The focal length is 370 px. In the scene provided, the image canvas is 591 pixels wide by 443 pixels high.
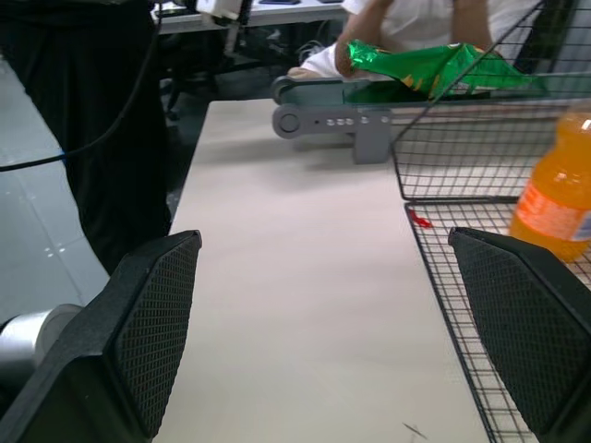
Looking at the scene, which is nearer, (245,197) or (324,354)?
(324,354)

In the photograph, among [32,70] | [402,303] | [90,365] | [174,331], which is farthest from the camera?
[32,70]

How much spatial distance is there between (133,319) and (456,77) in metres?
0.433

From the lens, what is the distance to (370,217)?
0.364m

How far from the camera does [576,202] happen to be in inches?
10.69

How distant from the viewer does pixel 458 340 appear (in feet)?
0.838

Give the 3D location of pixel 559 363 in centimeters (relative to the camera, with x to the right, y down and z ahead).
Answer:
(4.6, 2.5, 6.2)

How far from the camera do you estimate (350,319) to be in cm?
27.1

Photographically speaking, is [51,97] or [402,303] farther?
[51,97]

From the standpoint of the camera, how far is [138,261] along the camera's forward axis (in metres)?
0.074

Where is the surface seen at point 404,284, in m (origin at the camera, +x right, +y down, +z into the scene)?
(0.092, 0.053, 0.296)

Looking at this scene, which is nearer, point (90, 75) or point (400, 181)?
point (400, 181)

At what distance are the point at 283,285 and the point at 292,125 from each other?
0.635 ft

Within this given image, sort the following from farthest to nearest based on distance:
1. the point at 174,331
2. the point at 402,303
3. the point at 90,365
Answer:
the point at 402,303, the point at 174,331, the point at 90,365

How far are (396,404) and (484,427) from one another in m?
0.050

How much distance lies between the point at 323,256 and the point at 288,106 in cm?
17.6

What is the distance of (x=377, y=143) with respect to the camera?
1.413ft

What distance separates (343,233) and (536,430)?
0.282m

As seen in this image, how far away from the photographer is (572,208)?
0.901 ft

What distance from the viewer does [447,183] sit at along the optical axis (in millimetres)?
407

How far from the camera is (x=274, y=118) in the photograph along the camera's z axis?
405 mm

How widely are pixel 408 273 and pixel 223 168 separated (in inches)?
10.04

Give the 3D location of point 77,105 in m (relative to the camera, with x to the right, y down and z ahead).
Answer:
(-0.377, -0.200, 0.628)
